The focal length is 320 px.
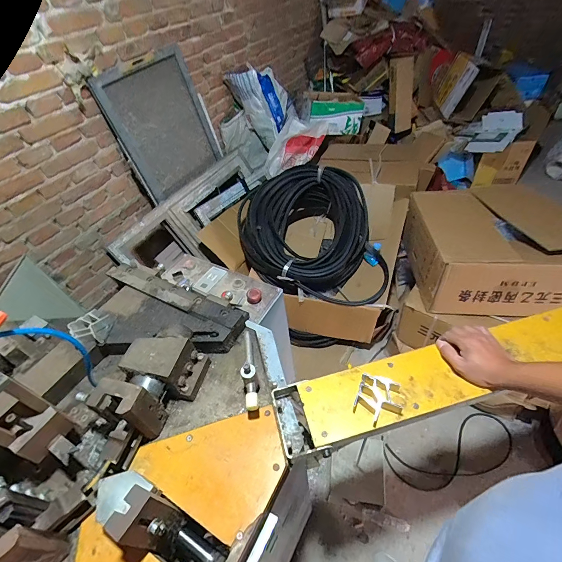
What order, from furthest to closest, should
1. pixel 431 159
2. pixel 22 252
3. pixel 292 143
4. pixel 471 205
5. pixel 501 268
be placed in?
pixel 431 159 > pixel 292 143 > pixel 471 205 > pixel 22 252 > pixel 501 268

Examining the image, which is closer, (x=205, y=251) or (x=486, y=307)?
(x=486, y=307)

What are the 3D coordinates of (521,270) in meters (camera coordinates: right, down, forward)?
(0.832, -0.036, 1.115)

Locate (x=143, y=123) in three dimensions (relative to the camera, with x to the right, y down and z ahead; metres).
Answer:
(-0.591, -0.674, 1.381)

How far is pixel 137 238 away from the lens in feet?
4.520

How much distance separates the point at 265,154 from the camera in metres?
1.972

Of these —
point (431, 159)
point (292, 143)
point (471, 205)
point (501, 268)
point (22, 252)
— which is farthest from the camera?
point (431, 159)

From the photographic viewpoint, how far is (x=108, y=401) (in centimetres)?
51.5

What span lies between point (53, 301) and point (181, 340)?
41.53 inches

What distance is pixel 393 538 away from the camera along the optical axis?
1.159m

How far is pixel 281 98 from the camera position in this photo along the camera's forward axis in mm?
1774

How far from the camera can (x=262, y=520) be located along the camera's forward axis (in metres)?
0.505

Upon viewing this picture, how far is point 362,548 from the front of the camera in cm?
115.3

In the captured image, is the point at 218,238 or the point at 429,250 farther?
the point at 218,238

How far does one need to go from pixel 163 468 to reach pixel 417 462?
1.141 metres

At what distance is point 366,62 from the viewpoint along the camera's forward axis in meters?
2.052

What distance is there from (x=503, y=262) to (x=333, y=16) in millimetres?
1781

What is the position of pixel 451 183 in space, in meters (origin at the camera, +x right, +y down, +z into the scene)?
(1.301, -0.741, 2.457)

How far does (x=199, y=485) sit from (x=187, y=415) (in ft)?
0.401

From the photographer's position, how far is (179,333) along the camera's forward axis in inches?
25.36

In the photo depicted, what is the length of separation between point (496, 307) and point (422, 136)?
144.0 centimetres

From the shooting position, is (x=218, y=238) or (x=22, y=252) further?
(x=218, y=238)

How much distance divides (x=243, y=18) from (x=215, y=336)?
67.54 inches
